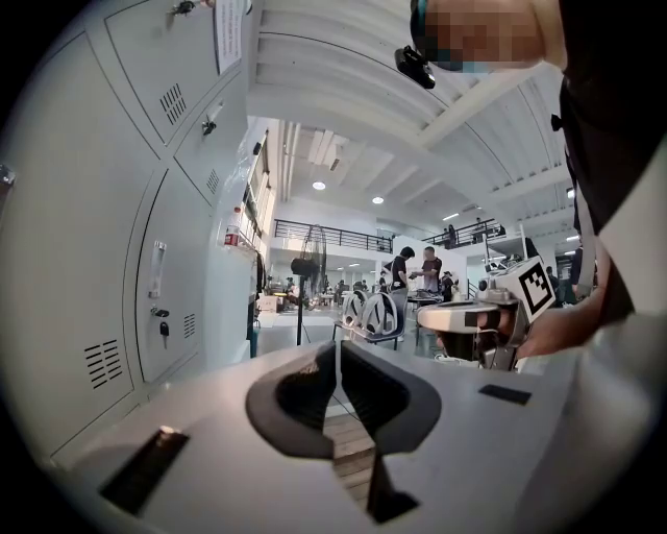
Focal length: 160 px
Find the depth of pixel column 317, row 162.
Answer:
I'd say 461 centimeters.
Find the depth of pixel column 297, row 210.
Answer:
I'd say 612 centimeters.
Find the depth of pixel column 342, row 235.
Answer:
I'd say 641 centimeters.
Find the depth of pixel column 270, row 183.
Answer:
I'd say 504 centimeters.
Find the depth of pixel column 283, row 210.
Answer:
I'd say 597 centimeters.
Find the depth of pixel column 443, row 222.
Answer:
I'd say 610 centimeters.
